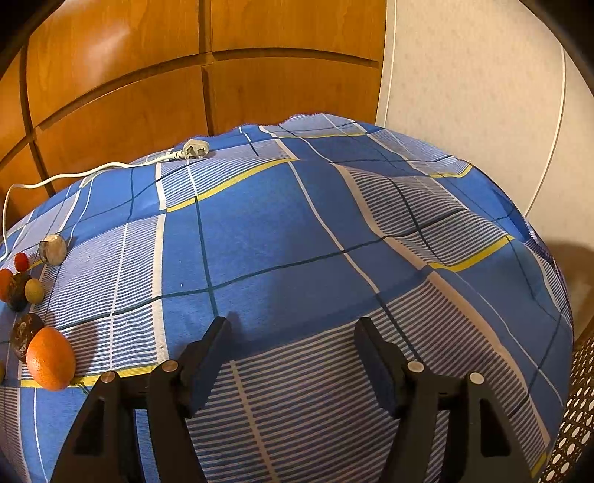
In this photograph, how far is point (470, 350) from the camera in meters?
0.090

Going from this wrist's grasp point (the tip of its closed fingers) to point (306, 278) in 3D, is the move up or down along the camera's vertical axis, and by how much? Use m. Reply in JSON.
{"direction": "up", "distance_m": 0.024}

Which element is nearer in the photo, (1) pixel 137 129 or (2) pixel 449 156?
(1) pixel 137 129

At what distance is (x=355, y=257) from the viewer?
15.7cm

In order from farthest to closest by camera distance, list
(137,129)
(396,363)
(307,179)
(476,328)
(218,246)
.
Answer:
1. (137,129)
2. (307,179)
3. (218,246)
4. (476,328)
5. (396,363)

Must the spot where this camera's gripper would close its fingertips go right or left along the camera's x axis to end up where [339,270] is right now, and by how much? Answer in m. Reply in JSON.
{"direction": "right", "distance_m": 0.030}

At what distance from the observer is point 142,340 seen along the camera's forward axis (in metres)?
0.108

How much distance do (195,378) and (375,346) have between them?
0.071 meters

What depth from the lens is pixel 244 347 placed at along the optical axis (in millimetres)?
111

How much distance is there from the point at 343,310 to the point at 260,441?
0.279 feet

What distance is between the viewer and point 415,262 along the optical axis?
0.477 feet

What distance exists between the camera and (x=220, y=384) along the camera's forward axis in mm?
96

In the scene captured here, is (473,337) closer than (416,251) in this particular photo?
Yes

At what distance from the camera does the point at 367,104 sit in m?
0.439

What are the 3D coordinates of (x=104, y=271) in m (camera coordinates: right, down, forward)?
(-0.157, 0.010, 0.144)

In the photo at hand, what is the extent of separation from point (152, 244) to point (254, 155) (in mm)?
184

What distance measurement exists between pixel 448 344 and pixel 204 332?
13.9cm

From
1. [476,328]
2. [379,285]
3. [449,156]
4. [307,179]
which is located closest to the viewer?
[476,328]

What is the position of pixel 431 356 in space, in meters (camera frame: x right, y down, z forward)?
(0.079, 0.055, 0.103)

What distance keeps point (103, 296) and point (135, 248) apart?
5.2cm

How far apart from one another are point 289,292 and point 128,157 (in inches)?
16.06

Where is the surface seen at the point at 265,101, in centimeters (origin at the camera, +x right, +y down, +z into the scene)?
(-5.1, -29.9, 35.7)

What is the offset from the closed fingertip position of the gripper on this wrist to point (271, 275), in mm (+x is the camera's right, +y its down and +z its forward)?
(-14, -26, 16)

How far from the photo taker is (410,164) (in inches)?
11.45

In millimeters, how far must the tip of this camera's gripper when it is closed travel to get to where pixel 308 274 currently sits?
33

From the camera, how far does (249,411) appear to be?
8.8 centimetres

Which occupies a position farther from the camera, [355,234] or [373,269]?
[355,234]
